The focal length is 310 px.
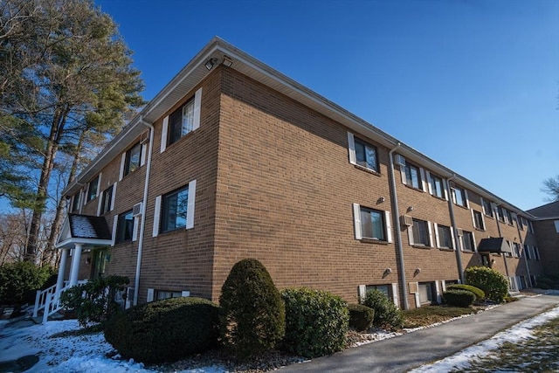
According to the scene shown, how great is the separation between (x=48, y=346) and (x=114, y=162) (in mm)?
8490

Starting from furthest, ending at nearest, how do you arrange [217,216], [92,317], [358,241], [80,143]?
[80,143]
[358,241]
[92,317]
[217,216]

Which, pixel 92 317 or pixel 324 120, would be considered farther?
pixel 324 120

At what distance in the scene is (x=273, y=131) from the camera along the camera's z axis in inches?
332

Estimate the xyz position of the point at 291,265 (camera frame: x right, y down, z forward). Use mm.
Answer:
(296, 1975, 7754)

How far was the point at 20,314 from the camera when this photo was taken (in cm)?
1360

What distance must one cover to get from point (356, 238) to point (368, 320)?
2792mm

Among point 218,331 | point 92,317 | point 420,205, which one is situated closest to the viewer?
point 218,331

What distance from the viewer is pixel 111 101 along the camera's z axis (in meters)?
19.4

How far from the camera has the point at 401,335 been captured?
7594 mm

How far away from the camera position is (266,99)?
8.55 m

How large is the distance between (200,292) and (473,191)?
2048cm

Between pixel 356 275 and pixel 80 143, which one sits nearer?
pixel 356 275

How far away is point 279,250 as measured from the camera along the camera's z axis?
7.59 meters

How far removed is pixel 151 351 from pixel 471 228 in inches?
755

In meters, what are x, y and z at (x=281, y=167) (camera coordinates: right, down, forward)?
(0.06, -0.52, 8.30)

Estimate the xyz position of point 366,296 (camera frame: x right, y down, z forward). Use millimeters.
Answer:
(2580, 3267, 9164)

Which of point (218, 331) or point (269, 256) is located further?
point (269, 256)

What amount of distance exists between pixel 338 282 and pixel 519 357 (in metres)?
4.24

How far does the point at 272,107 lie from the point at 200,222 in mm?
3753

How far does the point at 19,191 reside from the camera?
17141 mm

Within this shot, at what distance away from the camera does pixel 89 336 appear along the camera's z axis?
752 cm

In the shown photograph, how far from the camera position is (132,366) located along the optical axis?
4.99 metres
